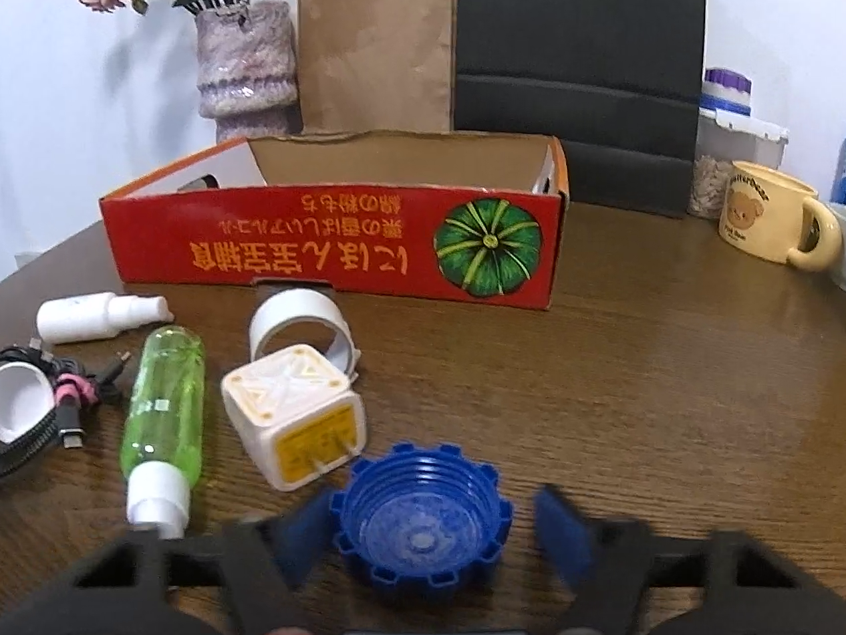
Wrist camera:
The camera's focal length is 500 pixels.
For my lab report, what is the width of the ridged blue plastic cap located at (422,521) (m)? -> Around 0.048 m, I'd say.
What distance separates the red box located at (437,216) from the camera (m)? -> Estimated at 0.261 m.
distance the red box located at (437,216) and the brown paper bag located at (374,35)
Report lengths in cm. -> Close to 38.7 cm.
